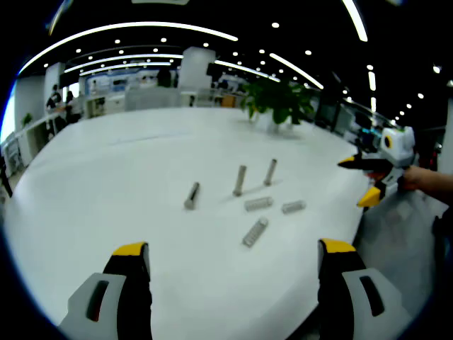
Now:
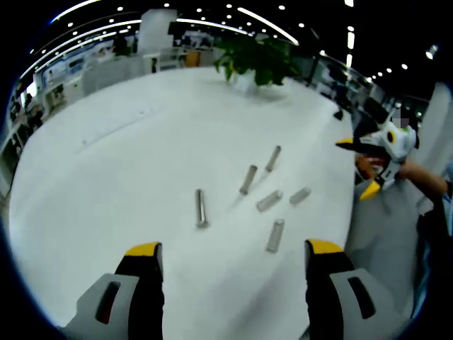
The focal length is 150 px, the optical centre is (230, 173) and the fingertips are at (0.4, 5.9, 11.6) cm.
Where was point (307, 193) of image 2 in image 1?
[302, 207]
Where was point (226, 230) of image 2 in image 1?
[210, 216]
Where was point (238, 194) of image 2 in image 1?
[231, 194]
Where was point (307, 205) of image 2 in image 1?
[300, 216]
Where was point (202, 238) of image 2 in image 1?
[186, 217]
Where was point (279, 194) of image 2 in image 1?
[270, 201]
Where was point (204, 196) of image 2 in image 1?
[200, 188]
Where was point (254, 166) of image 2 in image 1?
[243, 166]
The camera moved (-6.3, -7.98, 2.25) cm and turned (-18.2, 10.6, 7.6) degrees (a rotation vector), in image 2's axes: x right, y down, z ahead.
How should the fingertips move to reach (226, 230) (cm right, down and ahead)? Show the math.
In image 1: (210, 216)
Lens distortion: small
With the camera's turn undone = (210, 216) rotated by (18.2, -10.6, -7.6) degrees = (185, 172)
Shift in y = 172 - 230 = -58 px
Pixels from centre = 172 - 173 = -1 px
Depth = (focal length × move down - pixels from centre × move ahead) / shift = (150 × (-7.98) - (-1) × 2.25) / (-58) = (-1197 - (-2.25)) / (-58) = -1194.75 / (-58) = 20.6 cm
Right of the camera ≈ -0.6 cm
Down from the camera ≈ 8.3 cm
Offset = (right, down, depth) - fingertips = (-0.6, 8.3, 20.6) - (0.4, 5.9, 11.6) = (-1.0, 2.4, 9.0) cm
Would closing now pinch that exact spot? no
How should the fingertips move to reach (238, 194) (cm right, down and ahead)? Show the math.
In image 1: (231, 194)
Lens distortion: small
With the camera's turn undone = (231, 194) rotated by (18.2, -10.6, -7.6) degrees = (202, 147)
Shift in y = 147 - 194 = -47 px
Pixels from centre = 147 - 173 = -26 px
Depth = (focal length × move down - pixels from centre × move ahead) / shift = (150 × (-7.98) - (-26) × 2.25) / (-47) = (-1197 - (-58.5)) / (-47) = -1138.5 / (-47) = 24.2 cm
Right of the camera = (x - centre x) × depth / focal length = (238 - 230) × 24.2 / 150 = 1.3 cm
Down from the camera = (y - centre y) × depth / focal length = (194 - 173) × 24.2 / 150 = 3.4 cm
Offset = (right, down, depth) - fingertips = (1.3, 3.4, 24.2) - (0.4, 5.9, 11.6) = (0.9, -2.5, 12.6) cm
Would closing now pinch that exact spot? no
